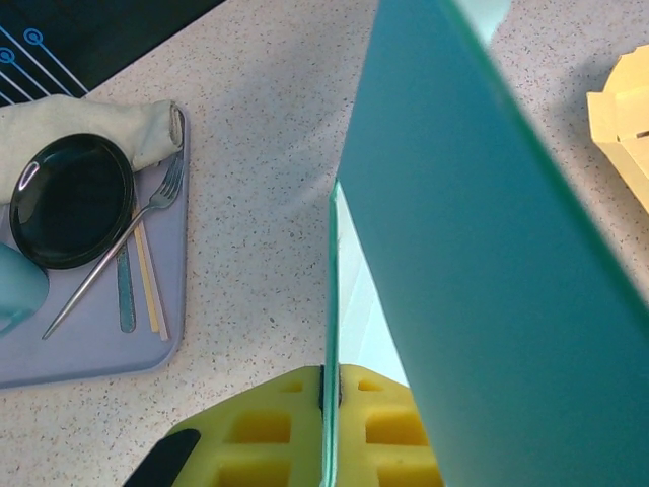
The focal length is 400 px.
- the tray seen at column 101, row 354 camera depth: 0.373 m
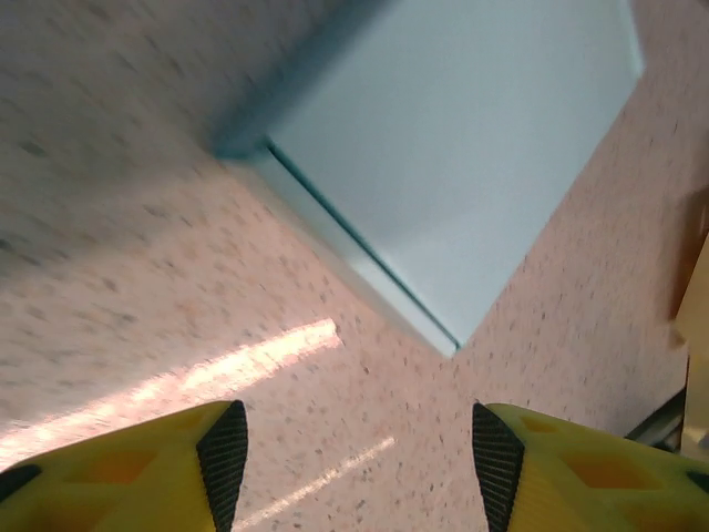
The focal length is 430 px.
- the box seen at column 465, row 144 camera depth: 0.141 m
